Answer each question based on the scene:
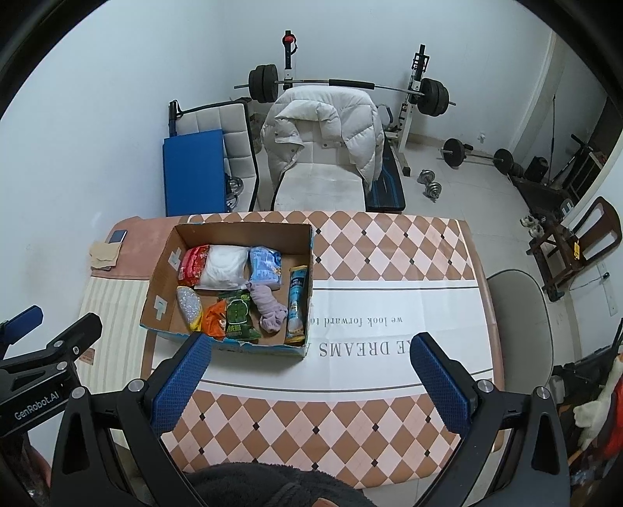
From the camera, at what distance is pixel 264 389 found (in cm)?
42.9

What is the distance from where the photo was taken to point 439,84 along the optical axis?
3.951 ft

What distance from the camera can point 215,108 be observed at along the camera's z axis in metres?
0.870

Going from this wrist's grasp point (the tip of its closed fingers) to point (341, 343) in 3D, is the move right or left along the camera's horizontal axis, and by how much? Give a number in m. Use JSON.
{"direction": "right", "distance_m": 0.064}

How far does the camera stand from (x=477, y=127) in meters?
1.755

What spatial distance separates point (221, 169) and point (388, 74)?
167.0 cm

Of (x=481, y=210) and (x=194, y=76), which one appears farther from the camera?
(x=481, y=210)

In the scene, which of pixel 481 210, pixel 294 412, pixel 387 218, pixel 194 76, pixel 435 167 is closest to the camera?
pixel 294 412

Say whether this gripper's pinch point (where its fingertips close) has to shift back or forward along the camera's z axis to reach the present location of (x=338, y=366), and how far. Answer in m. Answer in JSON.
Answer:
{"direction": "forward", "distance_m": 0.323}

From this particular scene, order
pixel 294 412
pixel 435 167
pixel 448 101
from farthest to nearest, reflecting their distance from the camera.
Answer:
pixel 435 167 > pixel 448 101 > pixel 294 412

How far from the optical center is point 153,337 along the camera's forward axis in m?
0.471

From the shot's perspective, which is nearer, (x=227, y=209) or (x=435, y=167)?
(x=227, y=209)

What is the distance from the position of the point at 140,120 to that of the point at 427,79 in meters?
1.842

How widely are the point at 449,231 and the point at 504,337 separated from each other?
1.130 ft

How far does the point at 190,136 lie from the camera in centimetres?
88.1

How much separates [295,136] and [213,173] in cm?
42.8

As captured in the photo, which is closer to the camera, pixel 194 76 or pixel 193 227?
pixel 193 227

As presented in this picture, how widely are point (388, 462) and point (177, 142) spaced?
1.339 m

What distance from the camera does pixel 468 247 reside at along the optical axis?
1.929 ft

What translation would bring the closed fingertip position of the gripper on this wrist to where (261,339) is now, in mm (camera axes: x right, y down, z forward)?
(-100, 116, 339)

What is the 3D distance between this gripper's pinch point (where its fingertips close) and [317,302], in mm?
394

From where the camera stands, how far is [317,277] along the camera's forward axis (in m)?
0.550

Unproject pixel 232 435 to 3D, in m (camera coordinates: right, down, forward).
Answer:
(-0.157, 0.344, 0.375)

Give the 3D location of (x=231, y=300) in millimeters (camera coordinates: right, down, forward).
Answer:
(-164, 75, 475)

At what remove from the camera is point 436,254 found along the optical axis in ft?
1.897

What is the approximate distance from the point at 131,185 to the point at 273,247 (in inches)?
27.62

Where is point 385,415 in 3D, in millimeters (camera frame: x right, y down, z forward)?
(152, 302, 397)
